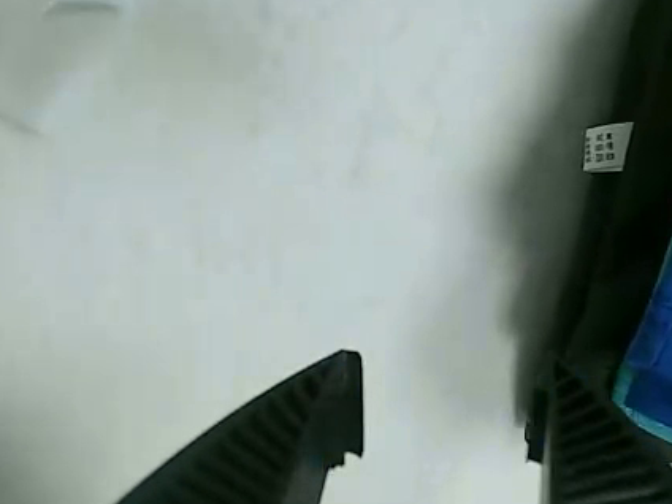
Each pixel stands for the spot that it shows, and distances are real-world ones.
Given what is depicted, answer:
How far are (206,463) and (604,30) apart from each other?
19.7 cm

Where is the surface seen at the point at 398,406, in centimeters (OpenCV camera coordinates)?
(2.1, 5.2, 23.8)

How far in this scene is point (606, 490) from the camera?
9.1cm

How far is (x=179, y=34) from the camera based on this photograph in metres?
0.22

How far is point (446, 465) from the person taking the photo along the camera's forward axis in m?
0.24

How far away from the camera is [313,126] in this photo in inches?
8.95

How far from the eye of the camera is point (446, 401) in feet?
0.79

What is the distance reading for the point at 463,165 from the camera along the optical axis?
0.762 feet

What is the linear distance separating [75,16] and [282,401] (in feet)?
0.50

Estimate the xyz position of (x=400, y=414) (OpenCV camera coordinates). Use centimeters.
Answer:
(2.2, 5.5, 23.8)

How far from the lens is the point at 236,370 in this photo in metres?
0.23

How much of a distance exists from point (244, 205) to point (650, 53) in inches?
5.28

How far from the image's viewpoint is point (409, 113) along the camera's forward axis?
22.9cm

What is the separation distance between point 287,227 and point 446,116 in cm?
6.2

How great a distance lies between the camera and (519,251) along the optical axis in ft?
0.78

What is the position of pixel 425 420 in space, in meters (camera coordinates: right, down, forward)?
(0.030, 0.057, 0.239)

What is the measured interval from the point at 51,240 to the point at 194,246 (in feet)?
0.14

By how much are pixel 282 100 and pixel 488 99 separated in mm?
66
